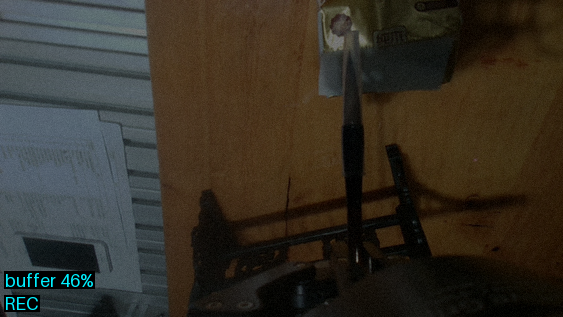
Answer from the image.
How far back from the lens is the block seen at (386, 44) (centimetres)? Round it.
35

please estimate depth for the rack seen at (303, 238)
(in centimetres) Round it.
46

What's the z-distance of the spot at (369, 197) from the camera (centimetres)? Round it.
51

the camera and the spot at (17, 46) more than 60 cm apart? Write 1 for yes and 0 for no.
0

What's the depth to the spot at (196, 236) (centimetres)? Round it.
47

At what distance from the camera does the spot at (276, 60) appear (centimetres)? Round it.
43

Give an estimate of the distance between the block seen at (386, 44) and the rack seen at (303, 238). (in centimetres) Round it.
23

